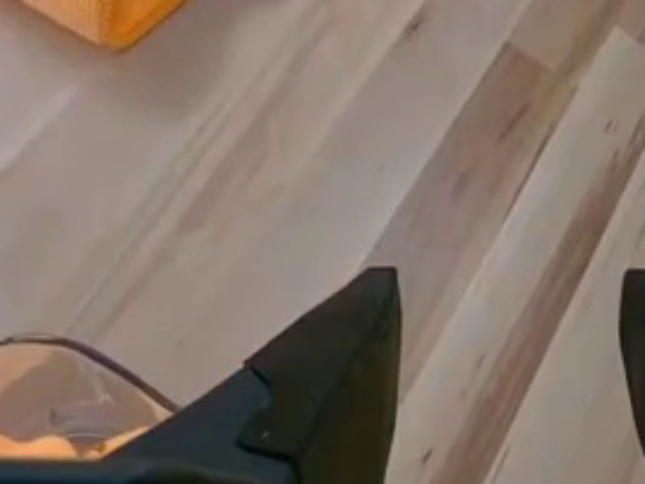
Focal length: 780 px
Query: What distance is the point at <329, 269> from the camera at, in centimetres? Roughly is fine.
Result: 33 centimetres
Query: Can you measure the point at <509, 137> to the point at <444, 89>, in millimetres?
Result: 38 millimetres
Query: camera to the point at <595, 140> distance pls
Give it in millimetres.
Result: 365 millimetres
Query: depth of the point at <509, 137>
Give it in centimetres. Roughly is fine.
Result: 36 centimetres
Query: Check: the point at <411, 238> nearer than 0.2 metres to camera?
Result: Nope
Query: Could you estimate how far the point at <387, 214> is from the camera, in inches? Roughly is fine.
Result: 13 inches
